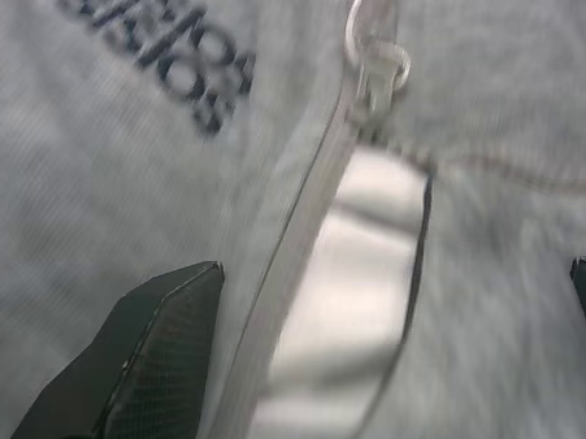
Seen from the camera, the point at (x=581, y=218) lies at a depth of 4.0 inches.
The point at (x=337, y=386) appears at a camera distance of 3.4 inches.
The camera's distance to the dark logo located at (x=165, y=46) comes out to 4.3 inches.
